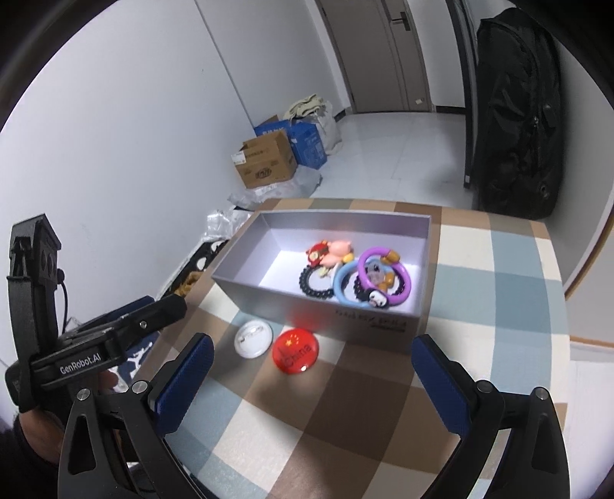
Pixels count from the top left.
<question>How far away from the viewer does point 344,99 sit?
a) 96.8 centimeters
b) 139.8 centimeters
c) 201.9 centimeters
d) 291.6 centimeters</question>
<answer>c) 201.9 centimeters</answer>
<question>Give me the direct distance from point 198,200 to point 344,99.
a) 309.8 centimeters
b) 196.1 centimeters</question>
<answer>b) 196.1 centimeters</answer>
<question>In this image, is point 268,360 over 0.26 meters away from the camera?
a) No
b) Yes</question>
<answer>a) No</answer>
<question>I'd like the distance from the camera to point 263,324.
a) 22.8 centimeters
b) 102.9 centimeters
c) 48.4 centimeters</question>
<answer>a) 22.8 centimeters</answer>
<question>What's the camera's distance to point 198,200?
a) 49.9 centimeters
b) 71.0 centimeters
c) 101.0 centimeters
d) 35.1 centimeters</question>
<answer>c) 101.0 centimeters</answer>
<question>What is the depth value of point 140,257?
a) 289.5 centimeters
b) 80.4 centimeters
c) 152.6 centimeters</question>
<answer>b) 80.4 centimeters</answer>
